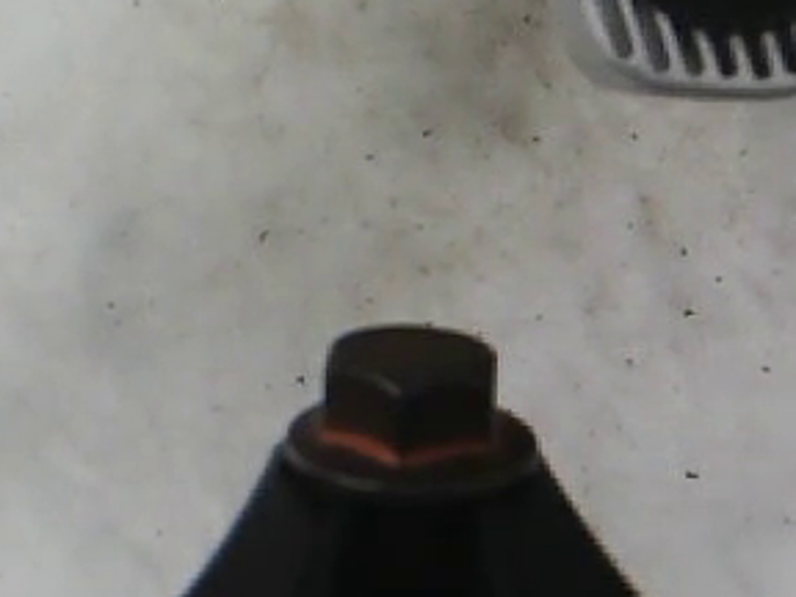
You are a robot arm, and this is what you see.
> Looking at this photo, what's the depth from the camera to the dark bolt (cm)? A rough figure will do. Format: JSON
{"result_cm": 10}
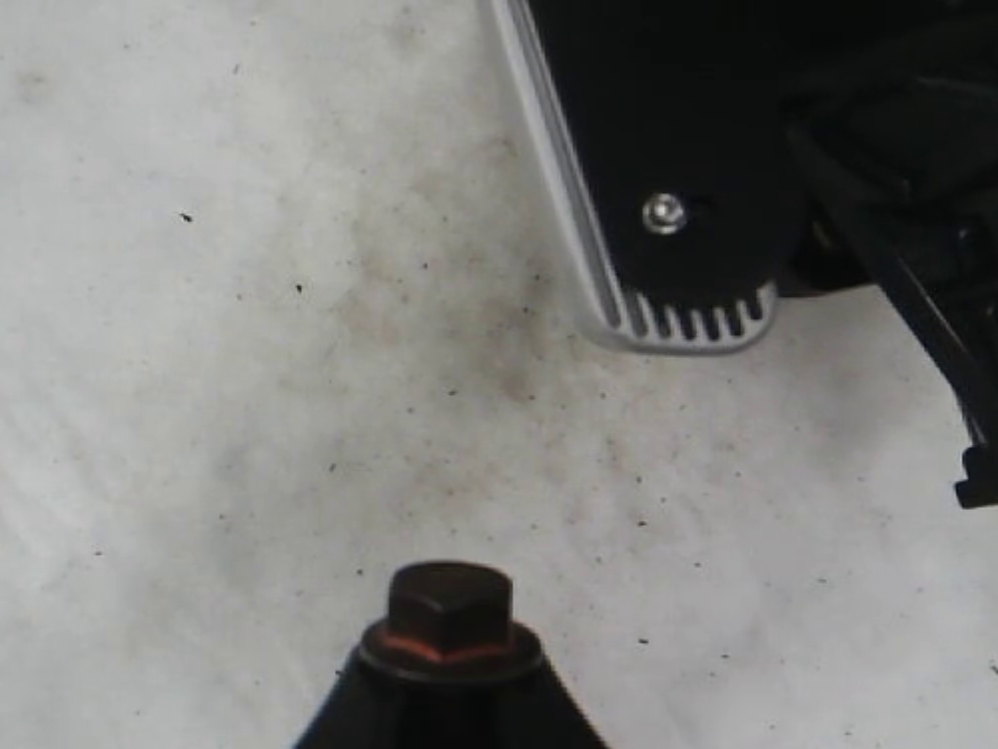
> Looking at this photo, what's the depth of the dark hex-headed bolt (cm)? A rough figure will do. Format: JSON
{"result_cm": 10}
